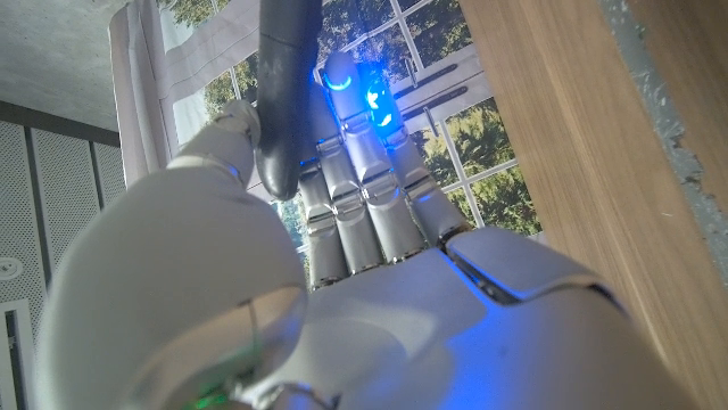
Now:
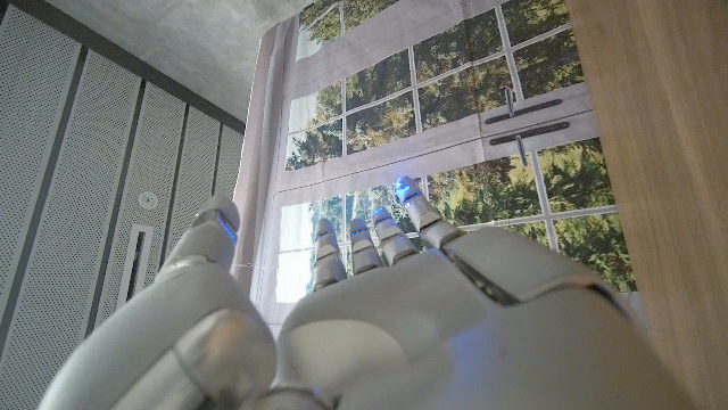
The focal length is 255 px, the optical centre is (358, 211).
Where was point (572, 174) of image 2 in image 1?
[478, 137]
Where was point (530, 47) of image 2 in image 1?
[420, 11]
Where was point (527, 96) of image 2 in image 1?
[426, 64]
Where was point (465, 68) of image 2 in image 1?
[362, 41]
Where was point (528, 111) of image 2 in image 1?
[429, 79]
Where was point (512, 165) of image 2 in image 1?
[426, 138]
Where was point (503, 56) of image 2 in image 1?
[396, 23]
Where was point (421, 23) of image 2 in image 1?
out of view
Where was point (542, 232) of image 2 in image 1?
[462, 198]
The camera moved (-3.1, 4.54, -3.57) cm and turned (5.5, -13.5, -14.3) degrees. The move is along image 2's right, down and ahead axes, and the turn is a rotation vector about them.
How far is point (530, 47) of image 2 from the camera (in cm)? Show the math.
In image 1: (420, 11)
Lens distortion: small, but non-square pixels can throw off triangulation
Estimated depth ~ 50.4 cm
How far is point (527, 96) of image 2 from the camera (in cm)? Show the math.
In image 1: (426, 64)
Lens distortion: small, but non-square pixels can throw off triangulation
Estimated depth ~ 48.5 cm
